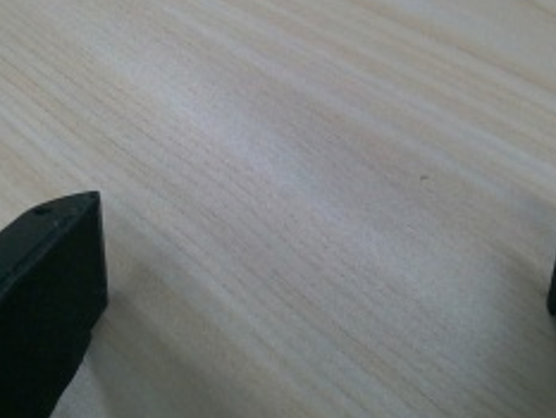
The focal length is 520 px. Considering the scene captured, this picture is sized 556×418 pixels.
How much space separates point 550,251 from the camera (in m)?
0.109

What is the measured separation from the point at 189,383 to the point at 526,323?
66 mm

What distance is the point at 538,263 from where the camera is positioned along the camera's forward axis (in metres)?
0.108

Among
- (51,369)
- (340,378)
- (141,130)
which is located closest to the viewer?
(51,369)

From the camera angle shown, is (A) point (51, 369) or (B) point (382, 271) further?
(B) point (382, 271)

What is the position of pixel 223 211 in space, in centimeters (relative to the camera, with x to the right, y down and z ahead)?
(-1.2, 0.0, 11.1)

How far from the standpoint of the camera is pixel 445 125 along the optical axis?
12.1 cm

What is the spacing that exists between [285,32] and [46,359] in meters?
0.098

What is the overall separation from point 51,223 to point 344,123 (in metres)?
0.073

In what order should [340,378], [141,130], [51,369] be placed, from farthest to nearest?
[141,130] → [340,378] → [51,369]

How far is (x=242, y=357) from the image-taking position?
0.326 feet

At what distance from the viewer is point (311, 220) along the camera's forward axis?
0.111 m

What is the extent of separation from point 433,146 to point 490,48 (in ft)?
0.114

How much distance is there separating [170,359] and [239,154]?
0.046 m

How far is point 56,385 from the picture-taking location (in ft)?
0.225

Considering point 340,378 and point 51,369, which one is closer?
point 51,369

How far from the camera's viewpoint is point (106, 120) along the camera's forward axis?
0.394 ft

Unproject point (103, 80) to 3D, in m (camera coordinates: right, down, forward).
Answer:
(-0.043, -0.032, 0.125)

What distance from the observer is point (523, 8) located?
0.447 ft

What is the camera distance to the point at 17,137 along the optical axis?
0.388 feet

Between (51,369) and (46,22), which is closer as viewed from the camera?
(51,369)

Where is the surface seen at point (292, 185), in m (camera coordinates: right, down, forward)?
(0.003, -0.005, 0.114)
